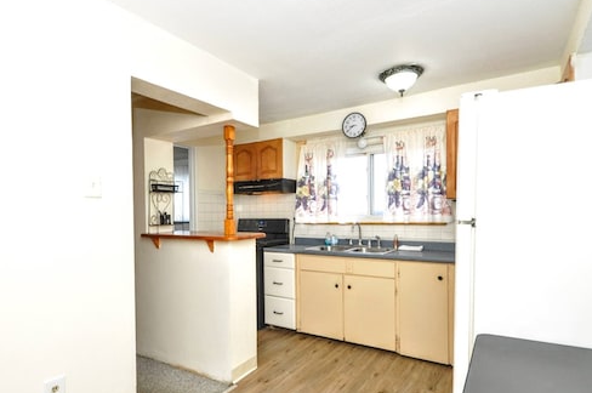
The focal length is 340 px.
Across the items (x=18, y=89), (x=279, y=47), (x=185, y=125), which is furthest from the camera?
(x=185, y=125)

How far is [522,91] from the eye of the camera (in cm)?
121

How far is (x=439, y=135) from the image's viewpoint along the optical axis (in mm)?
3264

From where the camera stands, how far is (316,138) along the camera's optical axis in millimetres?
3986

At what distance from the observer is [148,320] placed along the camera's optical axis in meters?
2.81

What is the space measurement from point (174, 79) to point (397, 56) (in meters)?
1.50

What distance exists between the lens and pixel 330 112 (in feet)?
12.1

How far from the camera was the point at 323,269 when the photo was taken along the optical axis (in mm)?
3207

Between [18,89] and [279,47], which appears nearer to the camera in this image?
[18,89]

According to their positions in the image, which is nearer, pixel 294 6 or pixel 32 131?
pixel 32 131

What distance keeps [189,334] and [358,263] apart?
1.54 metres

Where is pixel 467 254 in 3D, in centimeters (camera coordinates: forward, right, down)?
(143, 72, 25)

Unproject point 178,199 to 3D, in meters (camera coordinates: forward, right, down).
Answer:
(4.03, -1.40, 0.05)

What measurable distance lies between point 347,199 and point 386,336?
1494 mm

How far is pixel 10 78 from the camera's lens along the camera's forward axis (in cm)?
137

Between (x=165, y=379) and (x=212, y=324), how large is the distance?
0.54 meters

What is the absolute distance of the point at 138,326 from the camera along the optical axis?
2.86m

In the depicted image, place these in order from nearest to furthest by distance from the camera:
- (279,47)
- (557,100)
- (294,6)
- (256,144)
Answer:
1. (557,100)
2. (294,6)
3. (279,47)
4. (256,144)

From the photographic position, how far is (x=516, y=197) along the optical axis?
120 cm

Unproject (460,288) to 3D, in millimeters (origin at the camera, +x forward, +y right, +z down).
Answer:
(1430, 690, 390)

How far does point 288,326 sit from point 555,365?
2.73 m

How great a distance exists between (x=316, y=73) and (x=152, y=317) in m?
2.40
